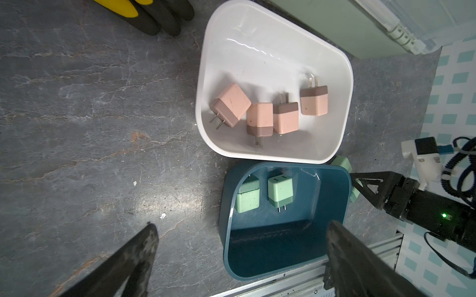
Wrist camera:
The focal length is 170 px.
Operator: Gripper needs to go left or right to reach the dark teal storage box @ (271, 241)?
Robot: Right
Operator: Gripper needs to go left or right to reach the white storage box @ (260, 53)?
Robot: Right
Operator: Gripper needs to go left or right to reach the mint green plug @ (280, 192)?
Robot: Right
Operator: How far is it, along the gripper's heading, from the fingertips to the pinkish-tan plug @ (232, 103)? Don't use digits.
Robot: Seventeen centimetres
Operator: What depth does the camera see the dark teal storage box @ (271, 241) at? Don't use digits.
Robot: Thirty-one centimetres
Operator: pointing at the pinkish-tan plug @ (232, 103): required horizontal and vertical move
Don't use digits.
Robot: Left by one centimetre and up by three centimetres
